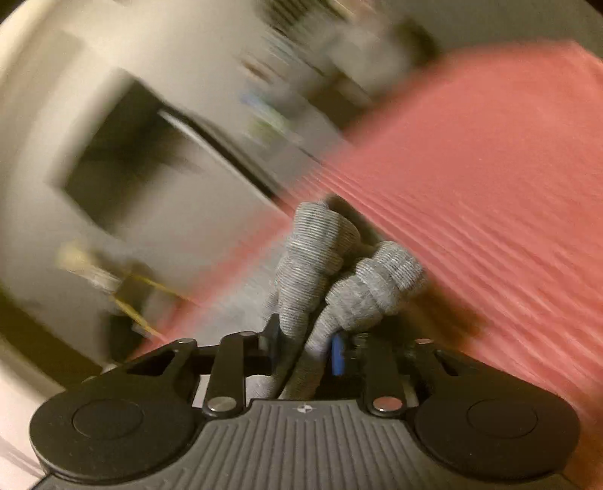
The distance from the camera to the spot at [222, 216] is 6.6 feet.
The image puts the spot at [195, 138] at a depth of 4.9 feet.
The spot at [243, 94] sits 5.3 feet from the camera.
